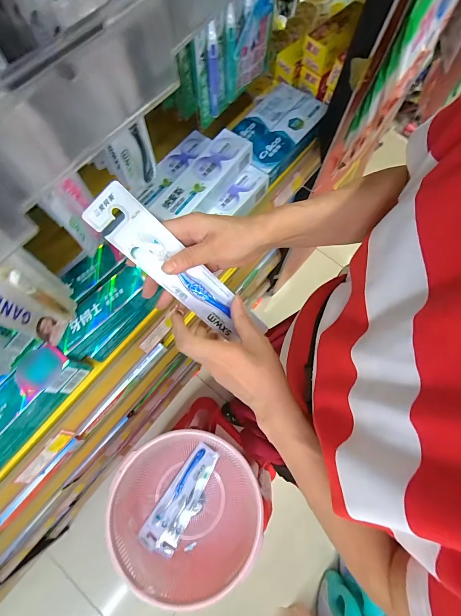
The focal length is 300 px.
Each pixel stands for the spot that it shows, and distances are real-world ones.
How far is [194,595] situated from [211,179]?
2.563 ft

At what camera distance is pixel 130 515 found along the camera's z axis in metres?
0.688

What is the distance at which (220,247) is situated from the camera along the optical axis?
0.297 m

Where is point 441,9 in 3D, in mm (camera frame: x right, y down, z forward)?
(249, -352, 360)

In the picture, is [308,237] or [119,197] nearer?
[119,197]

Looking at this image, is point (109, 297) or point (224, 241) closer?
point (224, 241)

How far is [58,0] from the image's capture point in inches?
8.14

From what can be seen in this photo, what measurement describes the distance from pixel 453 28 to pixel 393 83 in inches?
9.29

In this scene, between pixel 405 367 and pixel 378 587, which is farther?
pixel 378 587

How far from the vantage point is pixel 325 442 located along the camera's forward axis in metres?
0.251

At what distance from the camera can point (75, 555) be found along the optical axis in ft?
3.725

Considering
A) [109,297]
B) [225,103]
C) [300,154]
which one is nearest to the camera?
[109,297]

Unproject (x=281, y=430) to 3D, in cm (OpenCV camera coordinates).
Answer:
(5.1, 12.2, 30.3)

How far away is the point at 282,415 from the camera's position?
0.304m

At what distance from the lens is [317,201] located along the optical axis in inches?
12.80

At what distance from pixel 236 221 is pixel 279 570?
4.121 ft

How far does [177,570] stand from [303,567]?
658mm

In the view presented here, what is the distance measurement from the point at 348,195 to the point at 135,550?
784 mm

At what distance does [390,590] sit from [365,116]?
0.534 meters

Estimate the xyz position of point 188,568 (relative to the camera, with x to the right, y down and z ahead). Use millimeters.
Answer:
(-90, 555, 649)

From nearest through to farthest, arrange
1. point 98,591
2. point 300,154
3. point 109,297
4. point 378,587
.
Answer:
point 378,587, point 109,297, point 300,154, point 98,591

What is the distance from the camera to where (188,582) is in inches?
24.66

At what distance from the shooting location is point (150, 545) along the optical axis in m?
0.669
